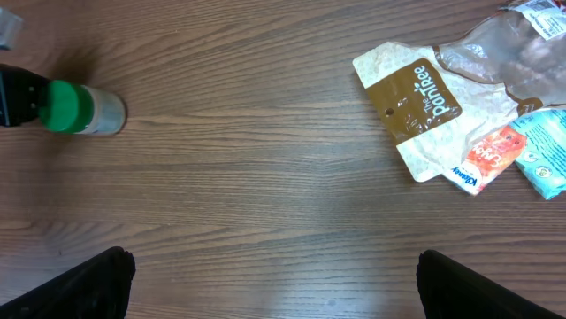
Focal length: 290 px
Sorting detections by x ascending, would the packet near (451, 89) come after or before an object sitting exactly at the image centre? -> after
To approach the jar from its side facing away from the gripper, should you come in from the left or right, in the camera's view? -> left
To shift a digital zoom from framing the packet near (451, 89) to framing the jar, which horizontal direction must the view pan in the image, left or right? -> left
